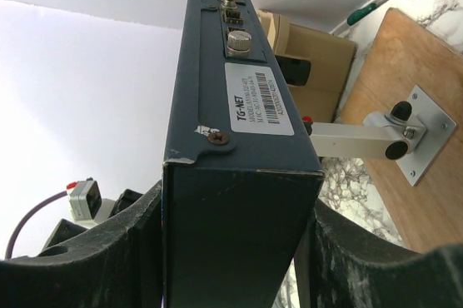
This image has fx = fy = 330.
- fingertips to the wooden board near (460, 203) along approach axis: 4 inches
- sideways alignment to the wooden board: 9 inches right
